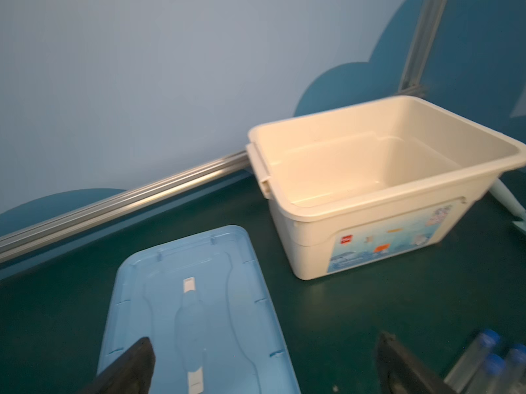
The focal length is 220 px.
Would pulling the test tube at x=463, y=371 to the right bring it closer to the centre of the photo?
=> No
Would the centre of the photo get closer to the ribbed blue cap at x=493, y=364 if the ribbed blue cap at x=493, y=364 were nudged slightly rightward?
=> No
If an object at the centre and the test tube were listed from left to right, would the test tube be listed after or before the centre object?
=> After
